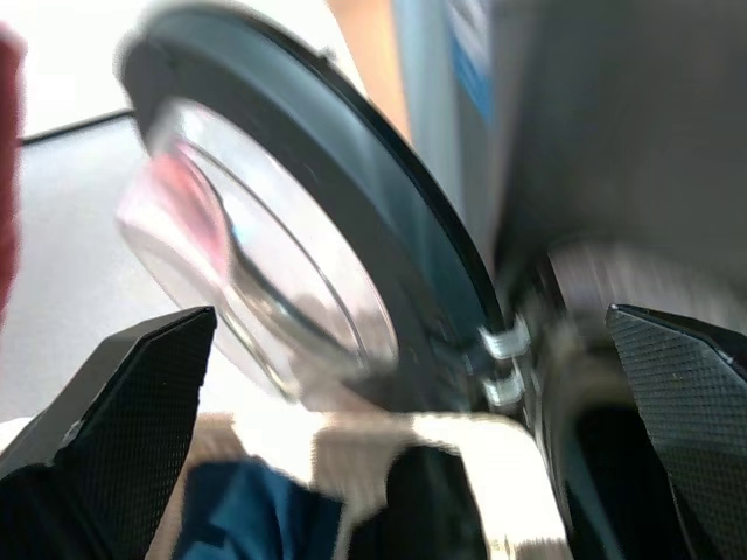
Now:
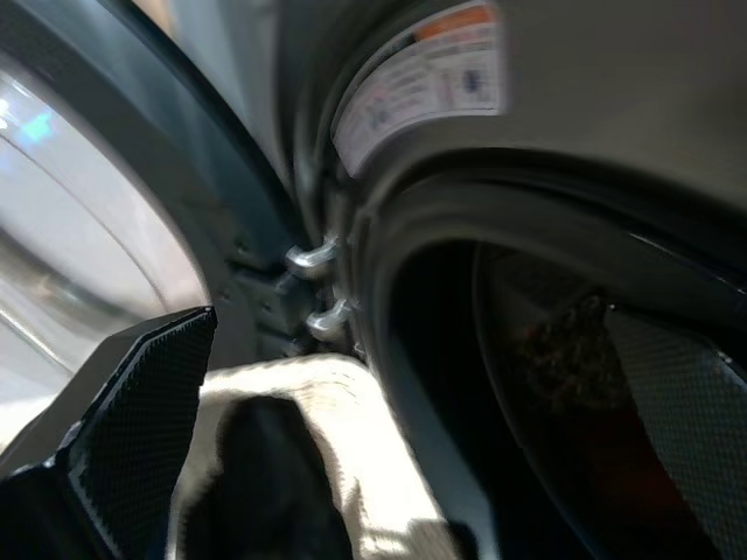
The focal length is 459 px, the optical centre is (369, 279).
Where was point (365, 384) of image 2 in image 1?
[530, 455]
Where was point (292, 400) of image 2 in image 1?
[458, 455]
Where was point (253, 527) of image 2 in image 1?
out of view
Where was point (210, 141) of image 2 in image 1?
[432, 240]
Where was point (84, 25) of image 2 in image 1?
[350, 145]
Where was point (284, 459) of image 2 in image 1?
[445, 510]
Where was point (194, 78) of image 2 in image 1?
[427, 186]
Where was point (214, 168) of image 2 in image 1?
[432, 263]
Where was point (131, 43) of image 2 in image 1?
[382, 159]
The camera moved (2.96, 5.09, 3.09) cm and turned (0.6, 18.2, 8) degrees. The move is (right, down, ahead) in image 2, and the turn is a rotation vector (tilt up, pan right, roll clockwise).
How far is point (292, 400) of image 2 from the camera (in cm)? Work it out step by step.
Match in image 1: (458, 455)
Lens distortion: small
Without the rotation = (458, 455) rotated by (-0.6, -18.2, -8) degrees = (335, 453)
Shift in y = 453 - 400 = 53 px
Pixels from centre = 453 - 279 = 174 px
Depth = (focal length · move down - pixels from centre · move ahead) / shift = (459 · 5.09 - 174 · 3.09) / 53 = (2336.31 - 537.66) / 53 = 1798.65 / 53 = 33.9 cm
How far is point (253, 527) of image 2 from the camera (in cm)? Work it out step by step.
Match in image 1: out of view, so can't triangulate
Estimated depth ≈ 27.6 cm
